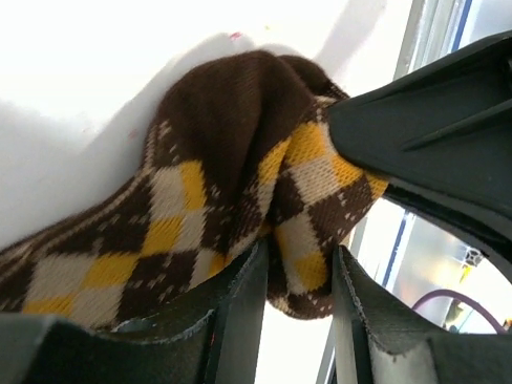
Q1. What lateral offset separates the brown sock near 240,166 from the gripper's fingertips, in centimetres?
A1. Left: 1.7 cm.

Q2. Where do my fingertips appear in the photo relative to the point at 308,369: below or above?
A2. Above.

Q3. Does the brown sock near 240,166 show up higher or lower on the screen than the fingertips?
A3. Higher.

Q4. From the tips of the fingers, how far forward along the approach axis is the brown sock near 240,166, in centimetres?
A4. 0.8 cm.

